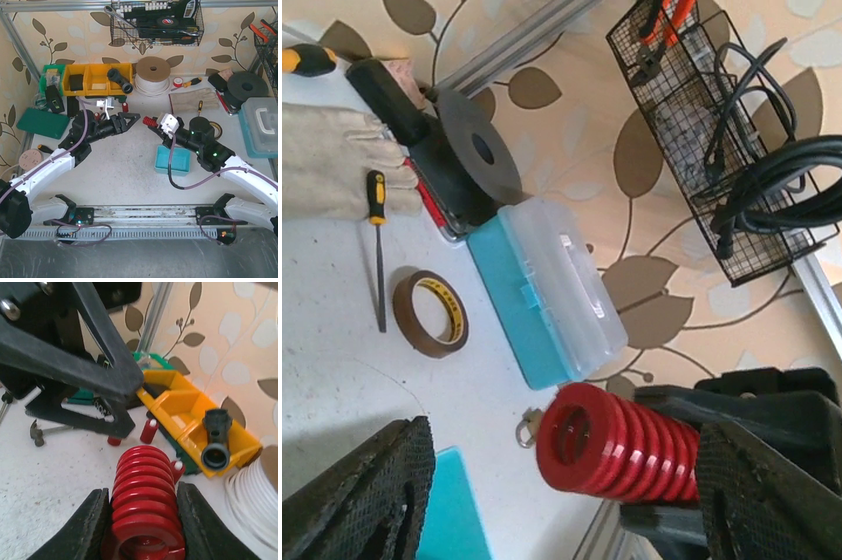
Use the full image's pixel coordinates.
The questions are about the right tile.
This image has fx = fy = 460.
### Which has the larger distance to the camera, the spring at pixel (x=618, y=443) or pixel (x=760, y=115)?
Pixel (x=760, y=115), by depth.

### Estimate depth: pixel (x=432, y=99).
Somewhere near 76.2 cm.

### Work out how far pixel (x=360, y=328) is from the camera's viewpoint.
Roughly 42.4 cm.

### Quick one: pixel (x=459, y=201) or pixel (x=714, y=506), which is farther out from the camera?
Pixel (x=459, y=201) lies farther out.

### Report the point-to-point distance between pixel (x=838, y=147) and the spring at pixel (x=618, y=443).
Best guess: 45.9 cm.

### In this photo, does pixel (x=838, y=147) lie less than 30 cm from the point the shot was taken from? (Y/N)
N.

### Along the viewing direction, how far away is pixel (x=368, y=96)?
It's roughly 58.6 cm from the lens.

